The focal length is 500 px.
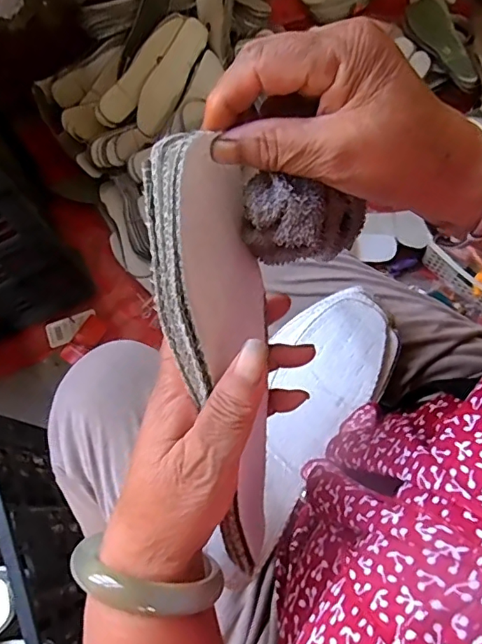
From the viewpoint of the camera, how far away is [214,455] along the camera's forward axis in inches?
8.33

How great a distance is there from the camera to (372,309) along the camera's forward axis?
1.322ft

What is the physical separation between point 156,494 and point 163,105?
0.89 m

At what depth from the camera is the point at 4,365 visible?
0.88 metres

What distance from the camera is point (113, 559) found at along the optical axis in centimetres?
22.8

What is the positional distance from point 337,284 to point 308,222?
0.22 meters

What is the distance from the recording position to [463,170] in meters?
0.22

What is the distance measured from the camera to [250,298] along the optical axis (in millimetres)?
262

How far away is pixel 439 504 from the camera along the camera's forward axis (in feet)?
0.76

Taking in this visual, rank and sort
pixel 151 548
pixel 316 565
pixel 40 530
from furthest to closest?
pixel 40 530 > pixel 316 565 > pixel 151 548

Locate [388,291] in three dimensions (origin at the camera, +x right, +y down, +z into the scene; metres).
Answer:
(0.131, -0.028, 0.446)

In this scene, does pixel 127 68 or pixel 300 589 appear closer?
pixel 300 589

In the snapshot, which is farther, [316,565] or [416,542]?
[316,565]

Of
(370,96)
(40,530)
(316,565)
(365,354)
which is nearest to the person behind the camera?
(370,96)

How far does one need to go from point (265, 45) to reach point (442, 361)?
29.5cm

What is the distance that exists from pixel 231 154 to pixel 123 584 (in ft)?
0.65

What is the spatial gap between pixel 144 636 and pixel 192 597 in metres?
0.03

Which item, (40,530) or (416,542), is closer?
(416,542)

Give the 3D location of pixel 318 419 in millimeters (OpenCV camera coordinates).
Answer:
(59, 74, 382)

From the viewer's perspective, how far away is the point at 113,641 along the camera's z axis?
0.726 feet

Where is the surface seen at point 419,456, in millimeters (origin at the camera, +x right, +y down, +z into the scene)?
(90, 68, 253)

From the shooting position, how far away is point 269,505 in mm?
354

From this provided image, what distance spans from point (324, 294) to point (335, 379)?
0.09 meters
